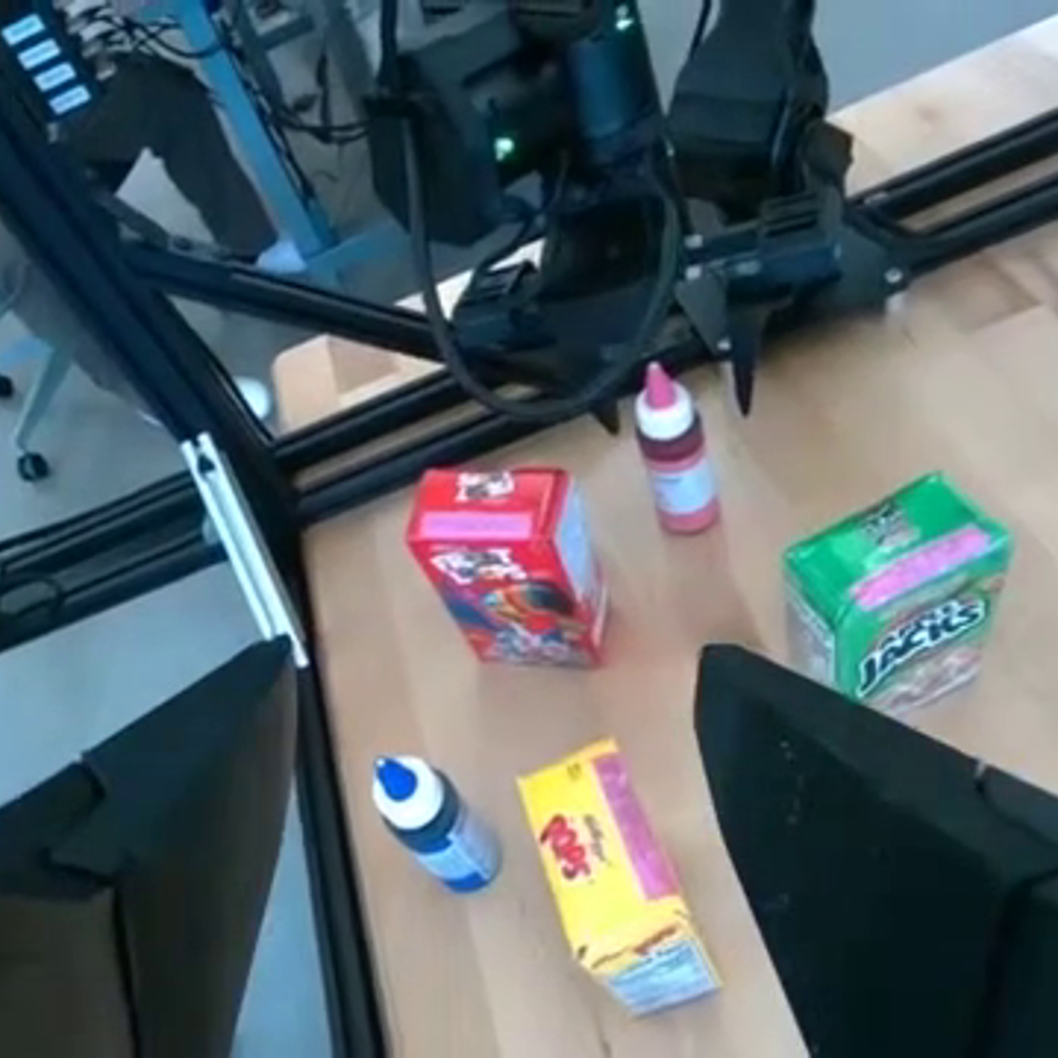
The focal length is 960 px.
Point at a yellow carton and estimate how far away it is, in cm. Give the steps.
Location: (639, 950)
Endpoints: (560, 907), (668, 861)
Size in the image = √((668 − 560)² + (907 − 861)²) = 117 px
True size ≈ 4.0 cm
Distance from the camera = focal length × true size / size in the image = 960 × 4.0 / 117 = 32.8 cm
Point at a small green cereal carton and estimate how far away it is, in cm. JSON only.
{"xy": [894, 577], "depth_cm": 35.6}
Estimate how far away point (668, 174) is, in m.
0.401
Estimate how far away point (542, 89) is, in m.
0.367
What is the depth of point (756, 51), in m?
0.488
